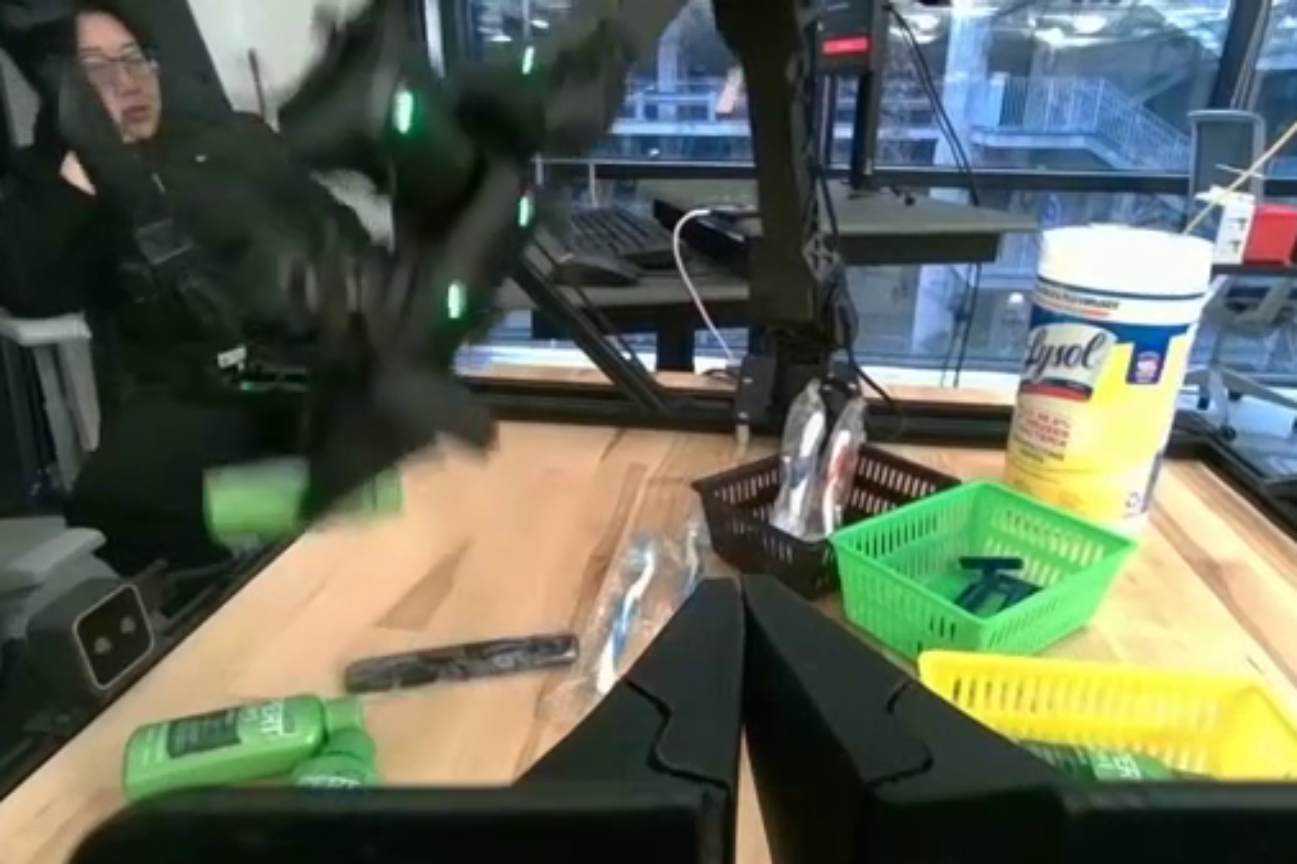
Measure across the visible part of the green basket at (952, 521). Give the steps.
Physical span ≈ 16.5 cm
Edge pixels: (838, 574), (1122, 562)
Apparent span = √((1122 − 838)² + (574 − 562)²) = 284 px
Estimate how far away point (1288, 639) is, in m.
0.506
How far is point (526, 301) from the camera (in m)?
0.825
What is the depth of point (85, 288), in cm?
150.7
